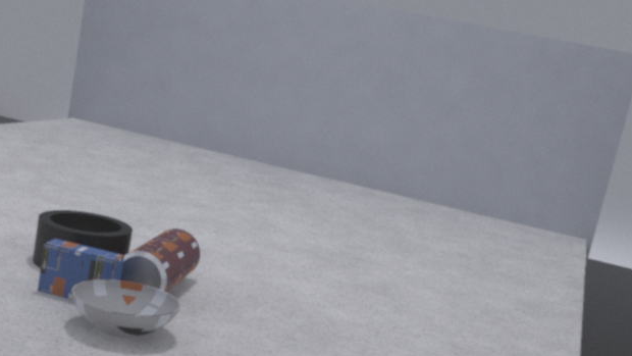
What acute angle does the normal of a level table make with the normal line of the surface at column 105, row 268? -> approx. 90 degrees
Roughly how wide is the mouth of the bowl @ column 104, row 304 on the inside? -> approx. 9cm
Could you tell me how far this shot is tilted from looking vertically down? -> approx. 81 degrees
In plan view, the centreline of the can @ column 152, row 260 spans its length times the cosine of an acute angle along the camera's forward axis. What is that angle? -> approx. 7 degrees
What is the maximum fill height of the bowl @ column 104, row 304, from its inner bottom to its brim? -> approx. 3cm
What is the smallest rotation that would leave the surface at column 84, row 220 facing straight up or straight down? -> approx. 90 degrees
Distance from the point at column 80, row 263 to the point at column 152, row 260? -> approx. 7cm
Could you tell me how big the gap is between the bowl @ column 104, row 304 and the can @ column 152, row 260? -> approx. 3cm
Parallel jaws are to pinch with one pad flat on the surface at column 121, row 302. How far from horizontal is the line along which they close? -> approx. 46 degrees
